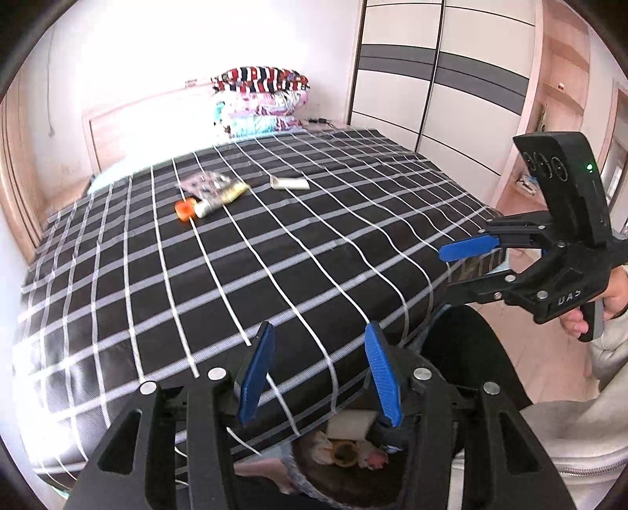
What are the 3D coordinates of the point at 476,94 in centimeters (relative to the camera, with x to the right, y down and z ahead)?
(107.0, -119.2, 105.5)

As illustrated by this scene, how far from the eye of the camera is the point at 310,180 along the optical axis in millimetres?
353

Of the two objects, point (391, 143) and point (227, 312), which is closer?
point (227, 312)

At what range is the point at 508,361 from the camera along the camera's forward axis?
0.32 m

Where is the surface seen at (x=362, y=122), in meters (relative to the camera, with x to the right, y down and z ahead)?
(0.410, -1.408, 1.990)

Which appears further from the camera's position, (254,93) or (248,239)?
(254,93)

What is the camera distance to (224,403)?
64mm

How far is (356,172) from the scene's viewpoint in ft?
1.29

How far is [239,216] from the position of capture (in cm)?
27.5

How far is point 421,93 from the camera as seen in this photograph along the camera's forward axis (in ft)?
4.55

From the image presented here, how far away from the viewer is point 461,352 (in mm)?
362

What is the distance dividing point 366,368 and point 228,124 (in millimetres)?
1591

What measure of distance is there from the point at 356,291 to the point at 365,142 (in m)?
0.46

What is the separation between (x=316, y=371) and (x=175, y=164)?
1.444ft

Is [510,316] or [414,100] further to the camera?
[414,100]

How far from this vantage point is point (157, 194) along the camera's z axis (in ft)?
0.98

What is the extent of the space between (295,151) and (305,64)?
183.9 centimetres

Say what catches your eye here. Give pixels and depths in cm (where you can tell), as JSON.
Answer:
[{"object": "orange cap", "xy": [185, 209], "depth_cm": 26.1}, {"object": "silver blister pack", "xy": [204, 183], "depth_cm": 30.4}, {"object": "small white box", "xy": [289, 183], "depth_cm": 33.9}, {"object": "black checked bed", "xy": [275, 251], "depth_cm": 23.9}, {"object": "wardrobe", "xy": [444, 75]}]
